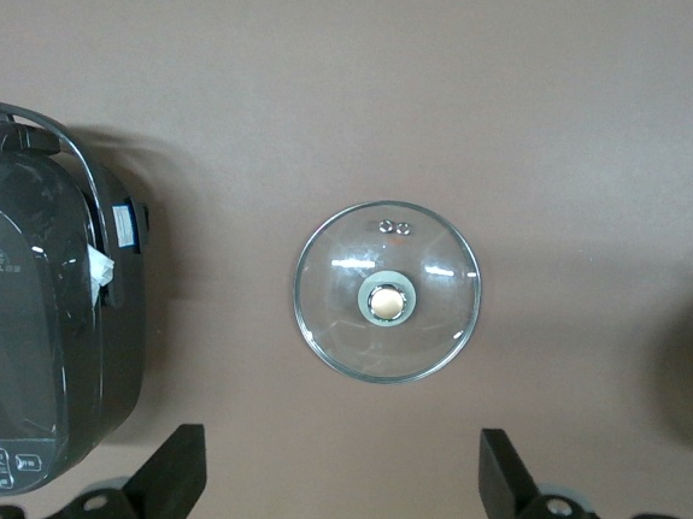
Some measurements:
[request] Work out how much the end effector should move sideways and vertically to point at the lid at pixel (388, 281). (Unit: cm) Format: JSON Count right and up as positive.
[reply] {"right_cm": 2.9, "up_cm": 2.1}
[request] Advance the TCP 30 centimeters along its approach direction: would it remain short of the lid at pixel (388, 281)? Format: JSON
[reply] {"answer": true}
